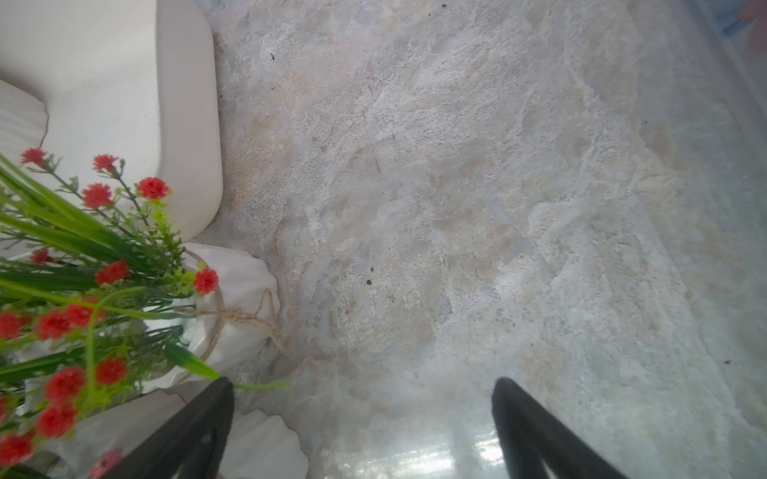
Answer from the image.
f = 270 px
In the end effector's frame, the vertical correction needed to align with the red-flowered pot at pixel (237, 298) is 0.035 m down.
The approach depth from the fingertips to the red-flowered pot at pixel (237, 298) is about 0.093 m.
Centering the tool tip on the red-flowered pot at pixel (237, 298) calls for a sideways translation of 0.096 m to the left.
